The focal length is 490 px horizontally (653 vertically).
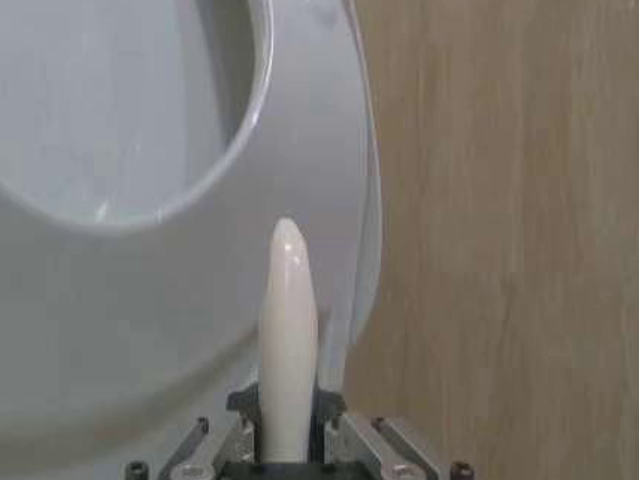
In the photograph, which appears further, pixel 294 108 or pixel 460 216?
pixel 460 216

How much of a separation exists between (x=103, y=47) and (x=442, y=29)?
0.472 m

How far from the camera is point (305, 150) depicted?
286 millimetres

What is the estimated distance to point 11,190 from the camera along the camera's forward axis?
175 millimetres

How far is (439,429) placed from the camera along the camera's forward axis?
593mm

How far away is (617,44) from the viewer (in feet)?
1.679

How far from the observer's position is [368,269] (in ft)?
1.130

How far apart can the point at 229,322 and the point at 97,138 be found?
110mm

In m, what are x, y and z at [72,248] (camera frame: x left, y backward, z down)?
(0.104, -0.192, 0.003)

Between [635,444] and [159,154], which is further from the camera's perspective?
[635,444]

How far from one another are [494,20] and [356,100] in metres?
0.348

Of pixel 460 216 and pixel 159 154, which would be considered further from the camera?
pixel 460 216

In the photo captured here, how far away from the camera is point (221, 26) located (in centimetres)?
31.8

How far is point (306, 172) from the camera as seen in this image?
0.287 m

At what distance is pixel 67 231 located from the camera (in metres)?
0.190

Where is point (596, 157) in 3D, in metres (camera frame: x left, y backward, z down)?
(-0.275, -0.515, -0.062)

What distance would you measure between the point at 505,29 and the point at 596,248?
0.214 m
